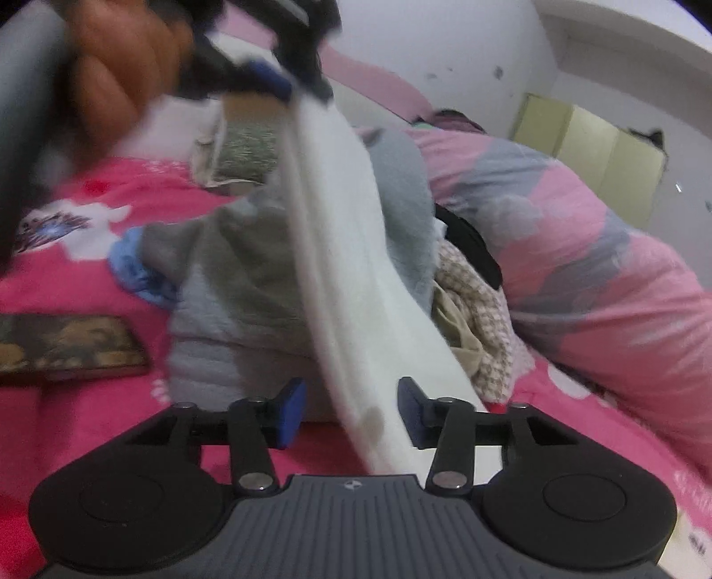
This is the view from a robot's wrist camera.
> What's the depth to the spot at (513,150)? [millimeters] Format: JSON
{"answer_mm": 557}
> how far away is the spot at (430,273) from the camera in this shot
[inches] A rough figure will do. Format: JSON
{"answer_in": 12}
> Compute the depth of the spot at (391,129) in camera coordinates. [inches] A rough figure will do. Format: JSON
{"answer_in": 14}
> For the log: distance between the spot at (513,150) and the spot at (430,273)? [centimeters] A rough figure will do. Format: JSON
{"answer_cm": 46}
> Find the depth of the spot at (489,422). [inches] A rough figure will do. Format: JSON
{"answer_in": 3}
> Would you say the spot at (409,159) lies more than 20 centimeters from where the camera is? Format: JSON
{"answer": true}
